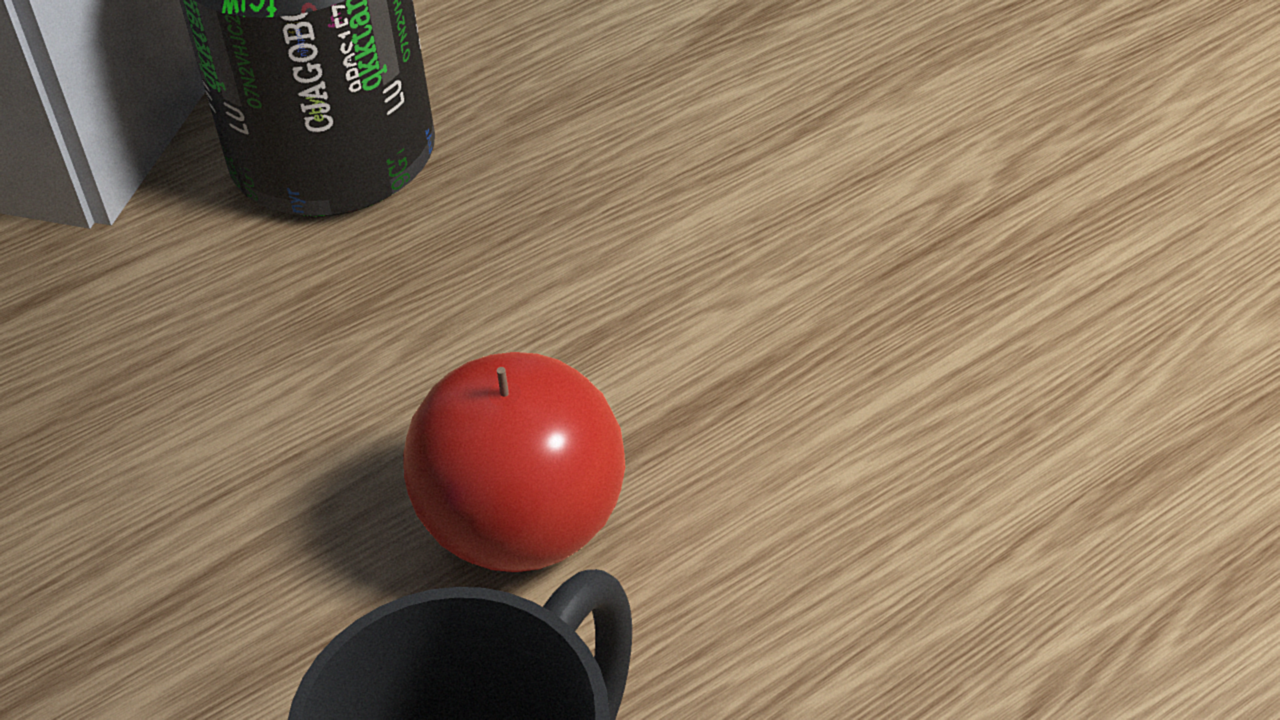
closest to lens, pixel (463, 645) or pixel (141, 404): pixel (463, 645)
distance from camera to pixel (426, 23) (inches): 28.9
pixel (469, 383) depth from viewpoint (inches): 20.1
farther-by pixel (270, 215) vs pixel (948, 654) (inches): 5.7
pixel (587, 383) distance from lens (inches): 20.5
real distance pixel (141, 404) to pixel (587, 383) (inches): 6.8
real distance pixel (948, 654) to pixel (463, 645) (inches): 6.6
